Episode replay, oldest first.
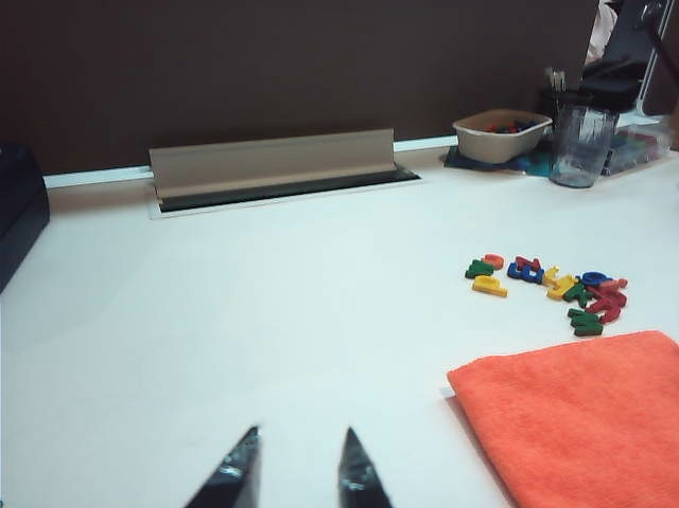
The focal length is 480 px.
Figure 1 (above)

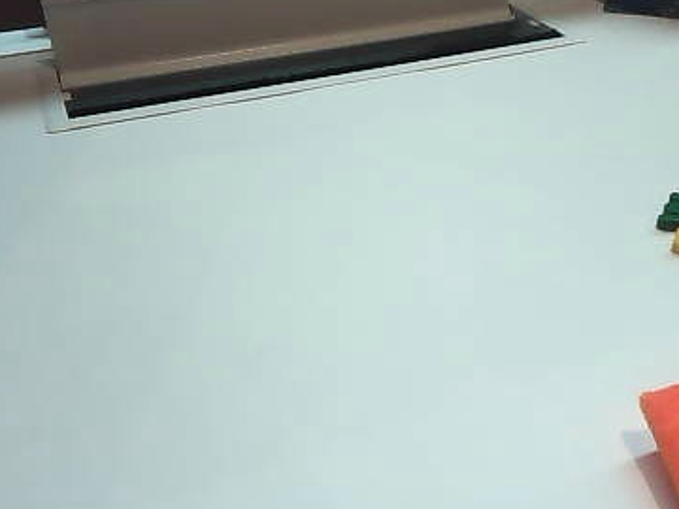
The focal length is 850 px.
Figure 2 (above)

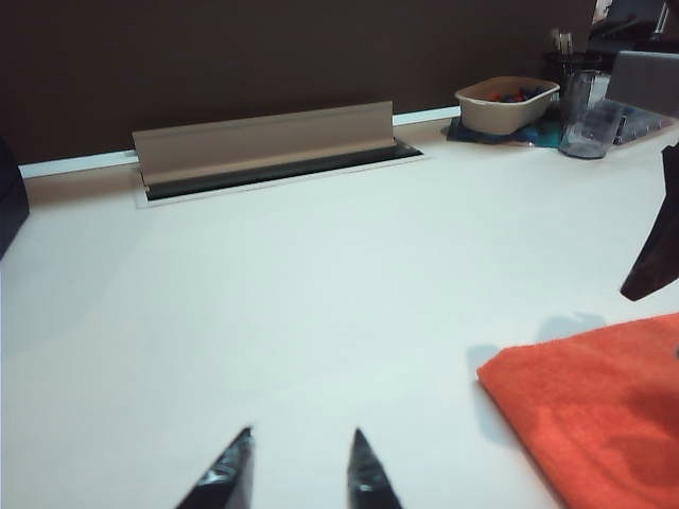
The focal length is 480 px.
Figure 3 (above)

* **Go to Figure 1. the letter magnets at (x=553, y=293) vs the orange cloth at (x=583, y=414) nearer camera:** the orange cloth
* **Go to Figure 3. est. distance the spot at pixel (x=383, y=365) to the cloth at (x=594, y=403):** 5.1 inches
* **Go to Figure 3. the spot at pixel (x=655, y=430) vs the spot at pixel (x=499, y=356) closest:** the spot at pixel (x=655, y=430)
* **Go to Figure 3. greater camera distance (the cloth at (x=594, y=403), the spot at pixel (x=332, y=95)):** the spot at pixel (x=332, y=95)
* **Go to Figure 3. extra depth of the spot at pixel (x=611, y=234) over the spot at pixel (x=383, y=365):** 6.1 inches
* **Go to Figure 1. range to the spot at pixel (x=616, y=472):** 10.5 inches
